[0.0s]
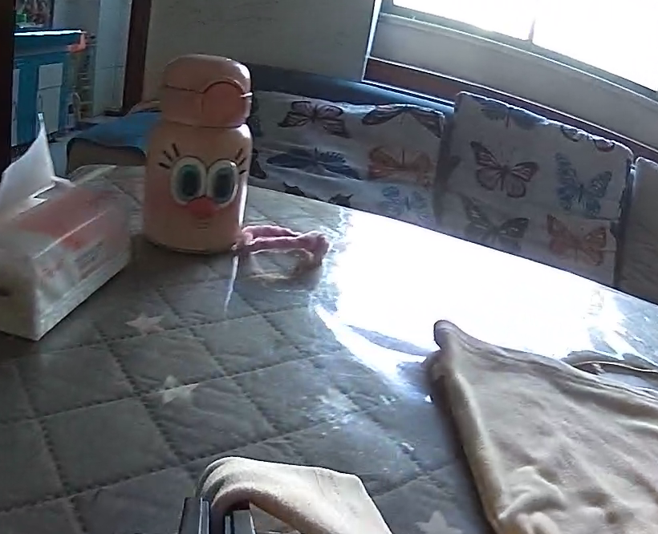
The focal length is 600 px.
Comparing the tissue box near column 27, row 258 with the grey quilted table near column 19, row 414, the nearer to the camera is the grey quilted table.
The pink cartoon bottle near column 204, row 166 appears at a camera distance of 43.2 cm.
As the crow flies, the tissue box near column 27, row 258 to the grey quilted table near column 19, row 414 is 8.6 cm.
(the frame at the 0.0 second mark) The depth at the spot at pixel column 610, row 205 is 179.0 cm.
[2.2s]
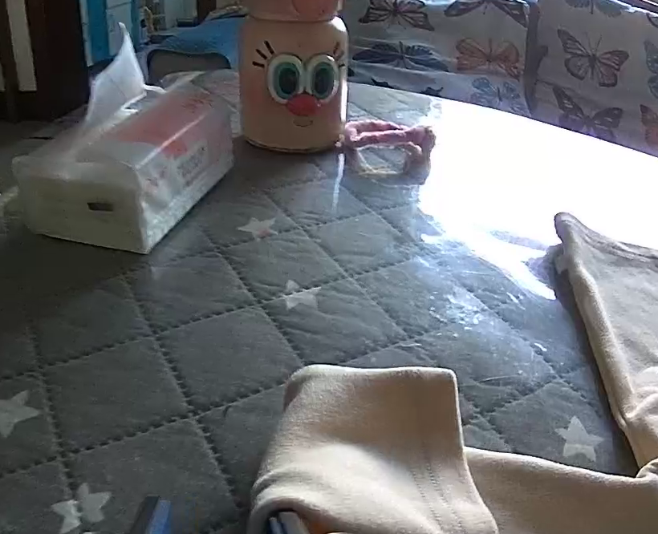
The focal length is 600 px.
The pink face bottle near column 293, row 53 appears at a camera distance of 40.5 cm.
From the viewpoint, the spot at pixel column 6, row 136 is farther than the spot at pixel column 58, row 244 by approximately 199.1 cm.
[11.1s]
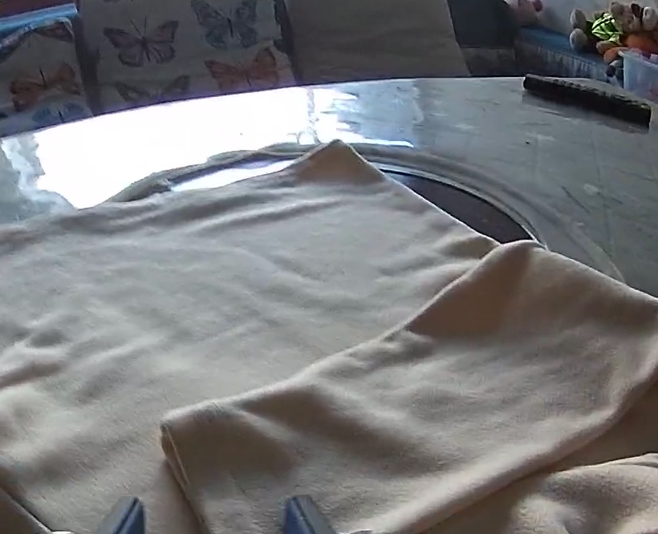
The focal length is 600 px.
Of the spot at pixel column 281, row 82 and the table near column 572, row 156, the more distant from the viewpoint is the spot at pixel column 281, row 82.
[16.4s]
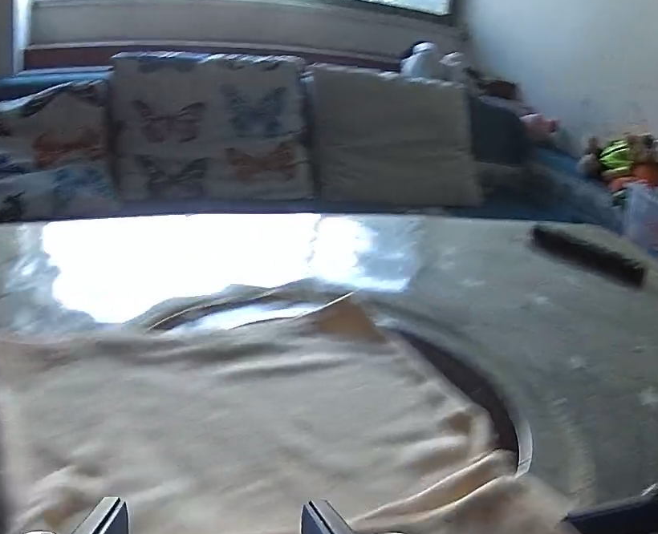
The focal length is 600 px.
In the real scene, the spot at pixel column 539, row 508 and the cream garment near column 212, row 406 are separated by 19.7 cm, point to point.
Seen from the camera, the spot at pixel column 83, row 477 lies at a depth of 26.2 cm.
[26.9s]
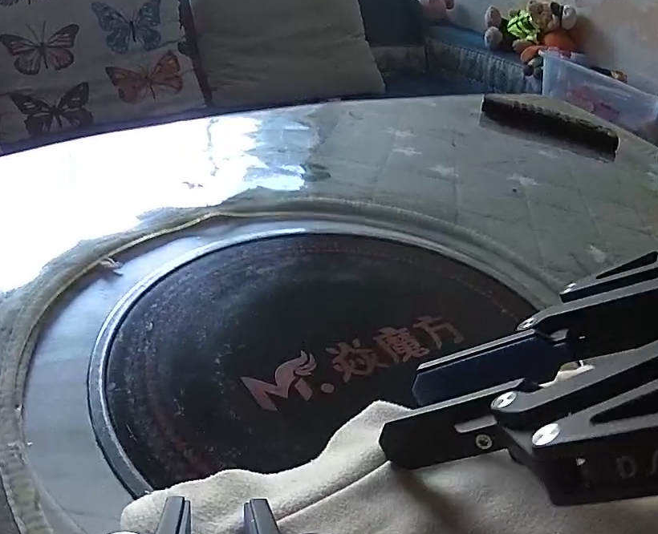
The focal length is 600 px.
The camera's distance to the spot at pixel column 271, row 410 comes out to 23.3 cm.
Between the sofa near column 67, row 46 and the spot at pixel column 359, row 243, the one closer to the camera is the spot at pixel column 359, row 243.
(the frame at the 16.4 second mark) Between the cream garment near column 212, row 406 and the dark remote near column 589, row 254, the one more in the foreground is the cream garment.
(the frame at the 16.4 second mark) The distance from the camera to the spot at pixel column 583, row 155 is 206.9 cm.
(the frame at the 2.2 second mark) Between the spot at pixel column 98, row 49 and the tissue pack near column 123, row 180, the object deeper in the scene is the spot at pixel column 98, row 49.
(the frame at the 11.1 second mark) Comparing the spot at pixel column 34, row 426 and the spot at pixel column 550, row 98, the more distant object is the spot at pixel column 550, row 98.
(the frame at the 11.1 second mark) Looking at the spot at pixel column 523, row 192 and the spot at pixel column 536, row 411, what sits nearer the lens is the spot at pixel column 536, row 411.
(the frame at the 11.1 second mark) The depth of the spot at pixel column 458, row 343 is 24.1 cm.
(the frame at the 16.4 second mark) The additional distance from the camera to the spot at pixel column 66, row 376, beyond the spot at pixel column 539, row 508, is 5.8 cm.
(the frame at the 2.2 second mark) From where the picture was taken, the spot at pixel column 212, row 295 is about 29.2 cm away.
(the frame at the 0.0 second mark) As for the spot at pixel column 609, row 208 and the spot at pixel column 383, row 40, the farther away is the spot at pixel column 383, row 40.
